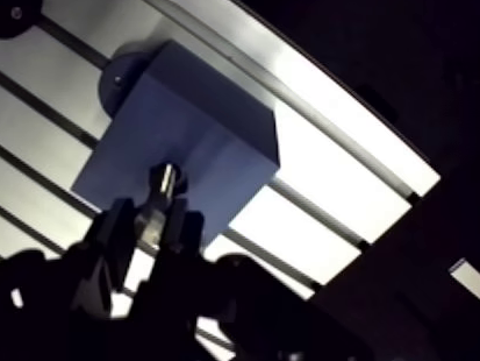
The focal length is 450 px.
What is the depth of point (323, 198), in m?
0.289
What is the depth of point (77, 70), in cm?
25.6
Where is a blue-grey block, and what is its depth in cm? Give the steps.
Position in the image: (188, 122)
Edges: (117, 112), (249, 200)
Apparent size = √((249 − 117)² + (200 − 112)²) = 159 px
True size ≈ 7.2 cm
Depth = focal length × true size ÷ apparent size = 450 × 7.2 ÷ 159 = 20.4 cm
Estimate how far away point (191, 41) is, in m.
0.244
